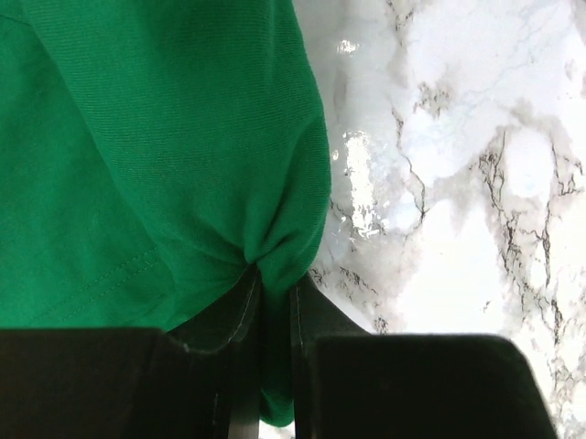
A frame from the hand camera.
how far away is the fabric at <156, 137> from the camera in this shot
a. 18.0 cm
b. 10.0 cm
b
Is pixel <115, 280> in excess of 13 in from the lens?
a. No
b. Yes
a
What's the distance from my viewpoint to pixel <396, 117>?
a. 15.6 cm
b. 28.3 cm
a
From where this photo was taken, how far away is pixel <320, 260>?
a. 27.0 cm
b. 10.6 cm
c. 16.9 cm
c
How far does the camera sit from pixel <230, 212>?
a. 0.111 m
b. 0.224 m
a
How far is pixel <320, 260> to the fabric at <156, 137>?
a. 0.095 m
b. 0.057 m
a
